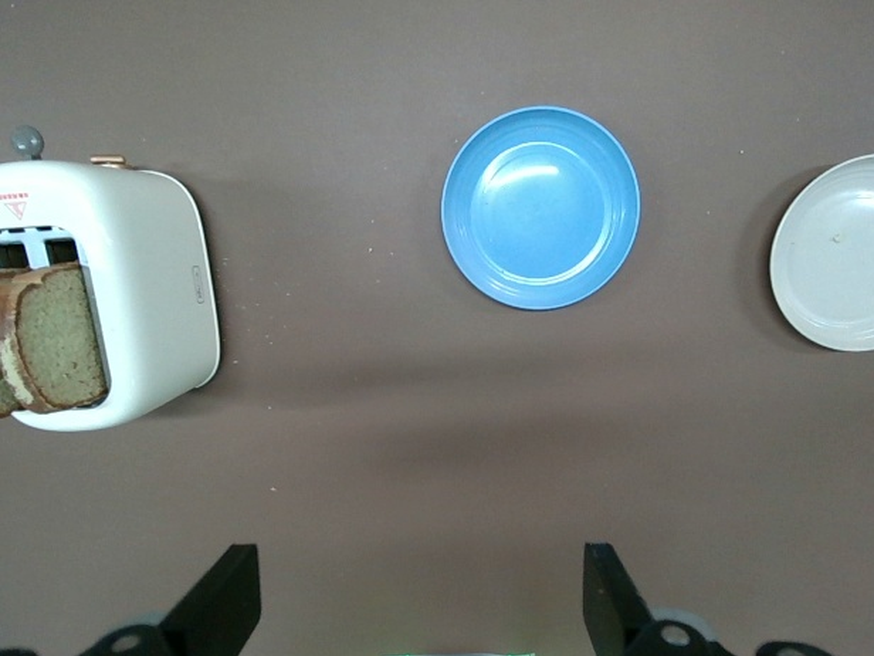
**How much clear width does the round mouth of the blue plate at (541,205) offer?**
18.5 cm

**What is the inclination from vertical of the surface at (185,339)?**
0°

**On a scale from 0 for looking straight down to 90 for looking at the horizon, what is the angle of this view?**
11°

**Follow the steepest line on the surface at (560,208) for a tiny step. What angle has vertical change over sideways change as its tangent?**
1°

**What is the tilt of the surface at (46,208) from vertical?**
85°

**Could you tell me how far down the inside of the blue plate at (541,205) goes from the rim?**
1.4 cm

